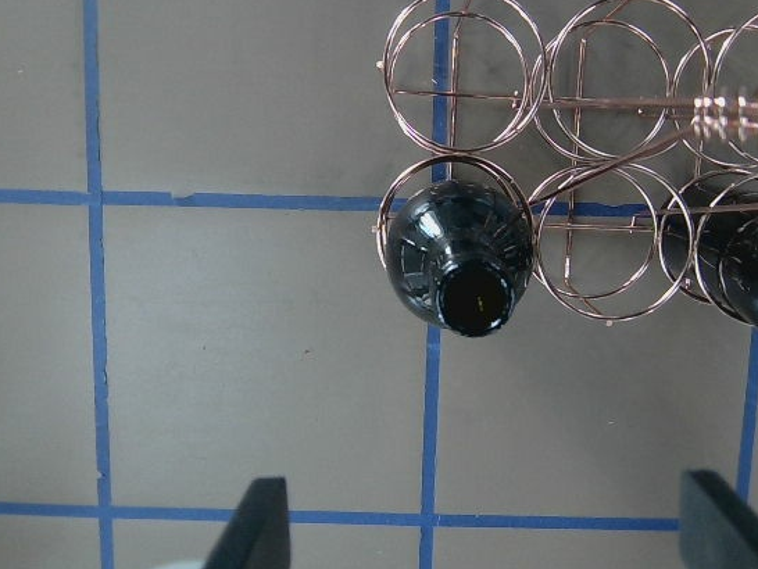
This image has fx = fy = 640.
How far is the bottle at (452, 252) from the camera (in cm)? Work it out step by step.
Actual size: about 6.9 cm
Edge pixels: (389, 228), (527, 280)
Size in pixels = sqrt((527 - 389)^2 + (280 - 228)^2) = 147 px
Depth = focal length * actual size / size in pixels = 640 * 6.9 / 147 = 30.0 cm
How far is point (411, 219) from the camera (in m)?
0.300
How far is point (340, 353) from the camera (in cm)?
47.1
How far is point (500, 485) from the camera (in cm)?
48.3
